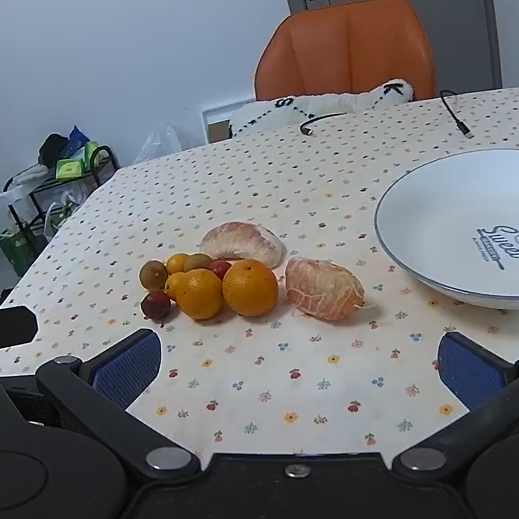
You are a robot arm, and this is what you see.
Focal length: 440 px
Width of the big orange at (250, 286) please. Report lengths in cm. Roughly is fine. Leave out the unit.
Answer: 4
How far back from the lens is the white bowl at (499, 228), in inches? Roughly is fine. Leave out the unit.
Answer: 13
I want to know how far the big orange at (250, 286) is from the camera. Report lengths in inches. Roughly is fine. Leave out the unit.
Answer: 12
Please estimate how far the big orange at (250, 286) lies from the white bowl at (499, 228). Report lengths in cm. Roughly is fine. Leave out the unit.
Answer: 20
